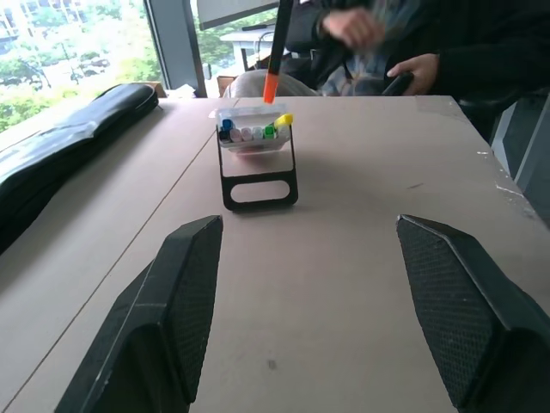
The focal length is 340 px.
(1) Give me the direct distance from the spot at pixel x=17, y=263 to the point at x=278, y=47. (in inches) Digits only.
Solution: 12.5
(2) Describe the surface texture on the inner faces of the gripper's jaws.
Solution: The inner faces have a fine, mesh-like texture.
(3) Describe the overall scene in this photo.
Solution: A gripper's two dark jaws reach over a pale tabletop toward a clear container of colorful capped items with a black frame in front of it. A dark case lies on the left by a window, and a person in dark clothing sits at the far side of the table. Greenery shows through the window.
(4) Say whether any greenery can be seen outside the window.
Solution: Yes, green foliage is visible outside the window.
